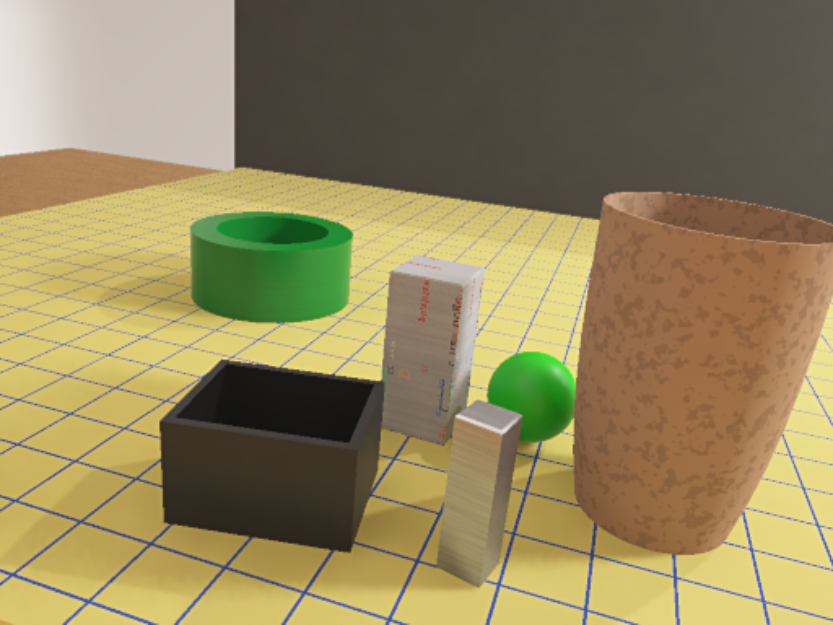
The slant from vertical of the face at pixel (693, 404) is 4 deg.
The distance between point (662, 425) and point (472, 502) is 7 cm.
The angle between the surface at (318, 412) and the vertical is 0 deg.
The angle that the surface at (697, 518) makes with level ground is 81 deg.
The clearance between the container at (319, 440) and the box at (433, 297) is 3 cm.
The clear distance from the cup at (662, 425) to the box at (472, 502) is 4 cm.
